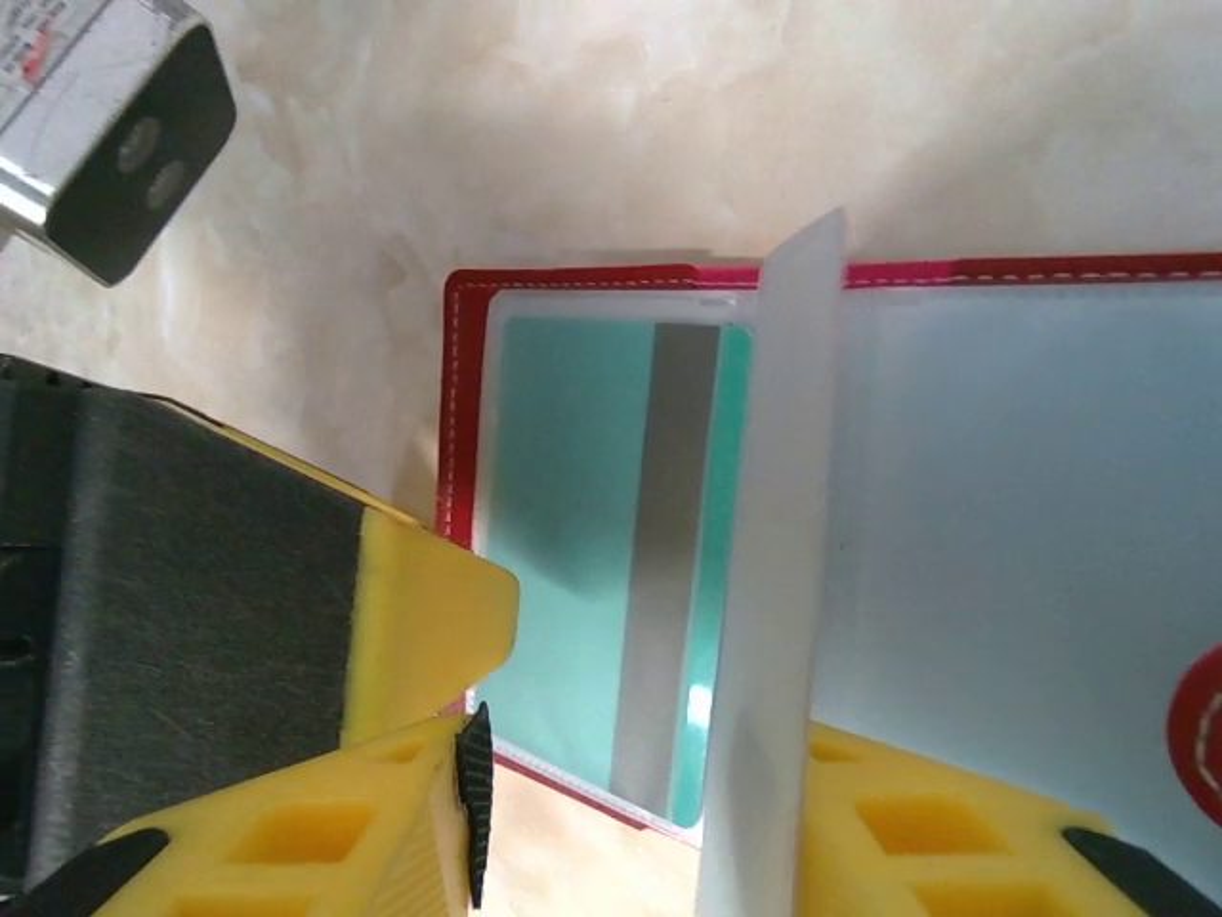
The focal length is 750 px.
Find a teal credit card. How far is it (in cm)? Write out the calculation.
Pixel: (608, 478)
Edges: (574, 775), (626, 321)
Apparent size = √((626 − 574)² + (775 − 321)²) = 457 px
True size ≈ 8.5 cm
Distance = focal length × true size / apparent size = 750 × 8.5 / 457 = 13.9 cm
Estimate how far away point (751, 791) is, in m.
0.080
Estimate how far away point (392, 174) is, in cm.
18.2
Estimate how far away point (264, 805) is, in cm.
6.9
